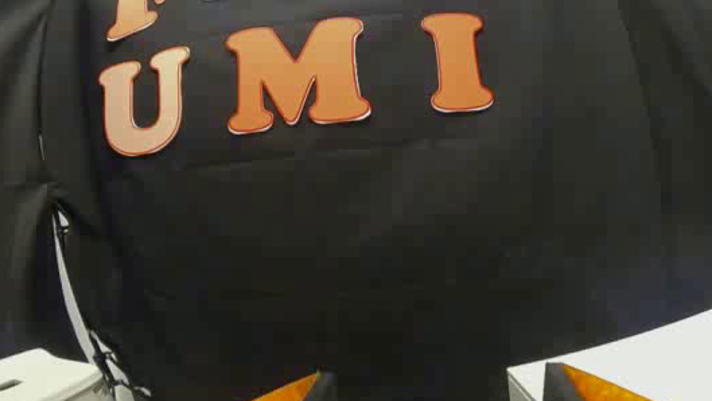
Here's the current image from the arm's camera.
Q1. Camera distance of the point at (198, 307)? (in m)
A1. Around 1.26 meters

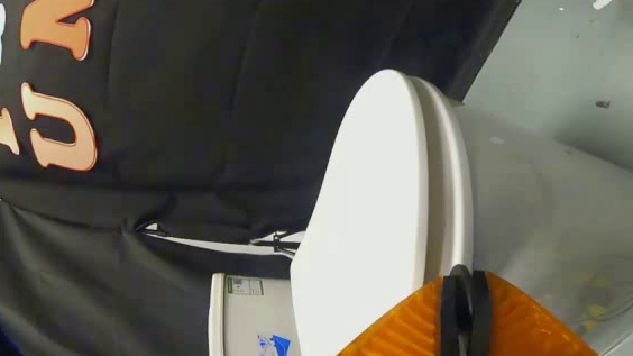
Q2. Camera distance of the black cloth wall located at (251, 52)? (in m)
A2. Around 0.98 meters

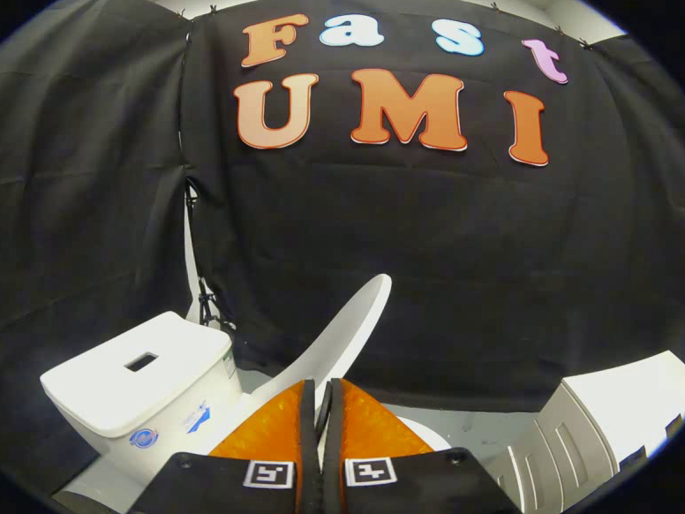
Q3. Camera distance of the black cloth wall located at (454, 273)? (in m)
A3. Around 0.99 meters

